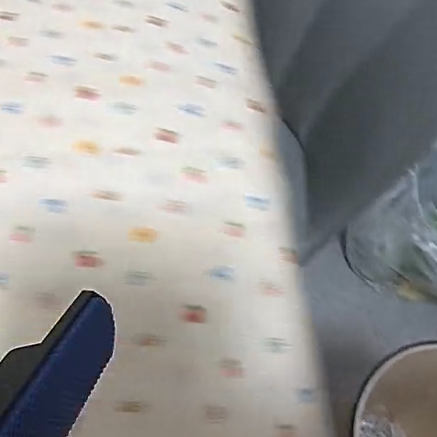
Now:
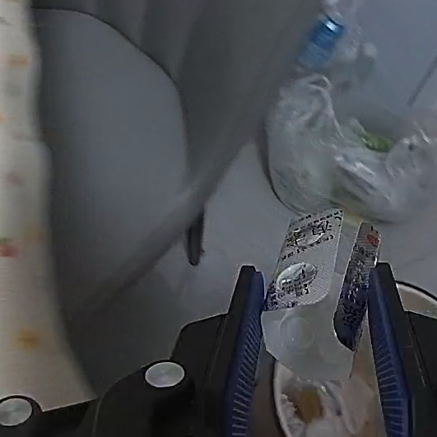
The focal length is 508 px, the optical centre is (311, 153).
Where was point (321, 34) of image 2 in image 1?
hidden
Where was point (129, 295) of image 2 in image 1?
hidden
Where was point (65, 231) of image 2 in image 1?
hidden
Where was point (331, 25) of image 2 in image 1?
hidden
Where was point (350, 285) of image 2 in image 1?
moved
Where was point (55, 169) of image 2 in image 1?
hidden
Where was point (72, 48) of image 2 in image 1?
hidden
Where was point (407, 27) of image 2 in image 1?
out of view
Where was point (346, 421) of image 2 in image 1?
out of view
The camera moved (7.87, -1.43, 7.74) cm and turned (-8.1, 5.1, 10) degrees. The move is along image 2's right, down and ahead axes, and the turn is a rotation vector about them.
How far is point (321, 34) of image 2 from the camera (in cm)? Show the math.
In image 1: hidden, so can't triangulate
Depth by eye ≈ 92.2 cm
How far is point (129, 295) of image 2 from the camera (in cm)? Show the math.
In image 1: hidden, so can't triangulate
Depth by eye ≈ 83.6 cm
